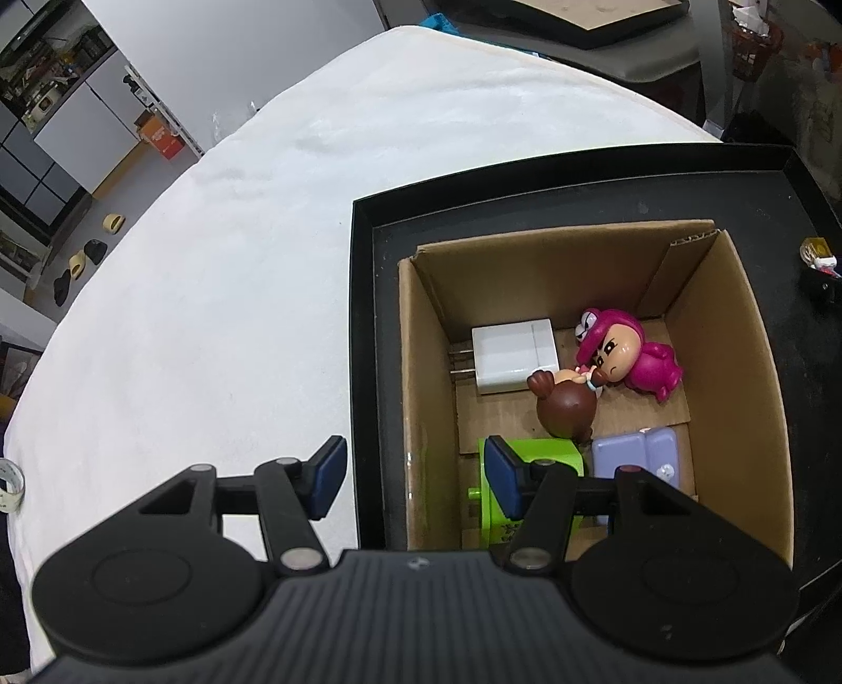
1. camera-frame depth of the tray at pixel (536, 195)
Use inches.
Its depth is about 10.5 in.
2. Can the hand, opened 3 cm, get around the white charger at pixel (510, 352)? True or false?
false
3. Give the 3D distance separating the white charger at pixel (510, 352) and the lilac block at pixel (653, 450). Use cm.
Roughly 9.0 cm in a straight line.
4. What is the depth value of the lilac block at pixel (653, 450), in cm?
Looks like 14.7 cm.
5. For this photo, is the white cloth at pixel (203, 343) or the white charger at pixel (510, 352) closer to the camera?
The white charger, by the look of it.
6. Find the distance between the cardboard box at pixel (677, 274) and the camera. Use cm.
Looks like 16.1 cm.
